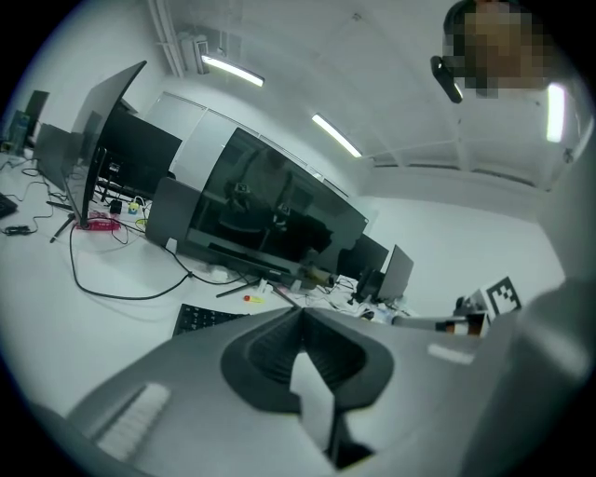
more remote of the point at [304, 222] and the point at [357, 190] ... the point at [357, 190]
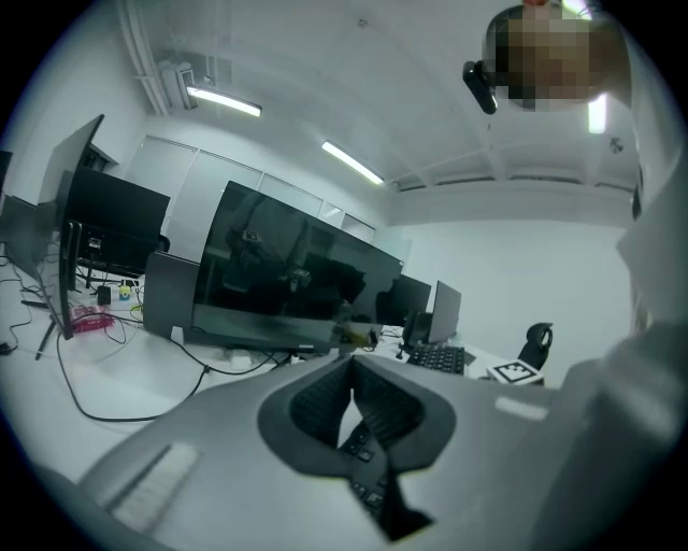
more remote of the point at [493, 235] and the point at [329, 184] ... the point at [329, 184]
